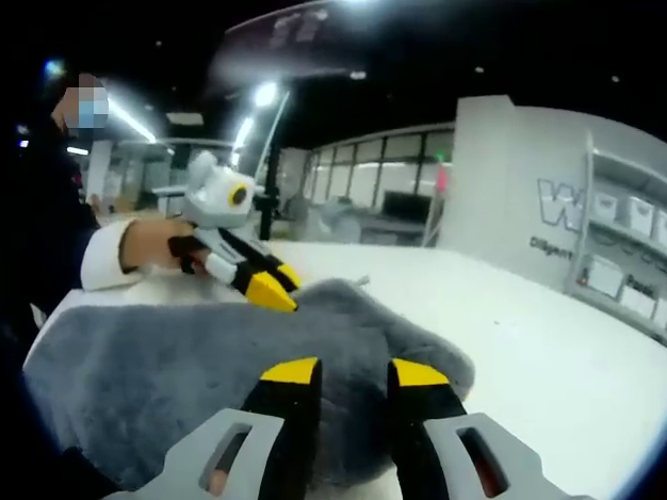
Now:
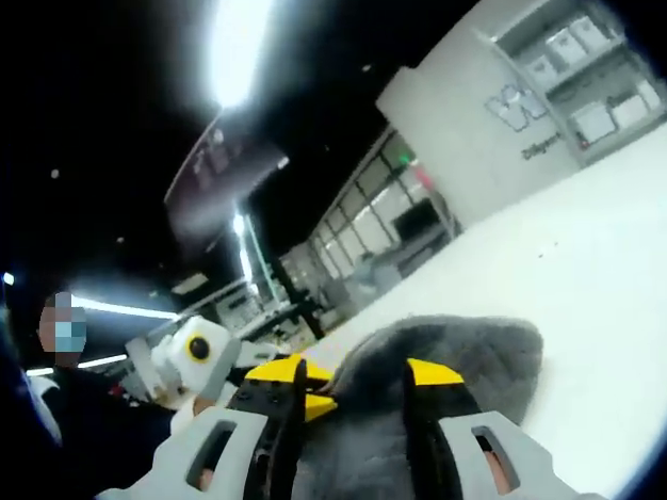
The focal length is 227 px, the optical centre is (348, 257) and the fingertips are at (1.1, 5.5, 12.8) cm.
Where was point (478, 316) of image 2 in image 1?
[429, 330]
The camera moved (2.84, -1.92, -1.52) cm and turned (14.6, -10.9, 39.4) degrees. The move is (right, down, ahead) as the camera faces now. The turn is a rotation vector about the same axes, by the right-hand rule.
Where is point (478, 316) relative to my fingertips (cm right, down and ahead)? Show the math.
Same point in image 1: (429, 330)
Lens distortion: too large to triangulate
Depth ≈ 23.3 cm
Right of the camera ≈ 15.6 cm
Down from the camera ≈ 7.0 cm
From the fingertips = (right, down, depth) - fingertips = (15.6, 7.0, 23.3) - (1.1, 5.5, 12.8) = (14.5, 1.5, 10.5) cm
Would closing now pinch that exact spot? no
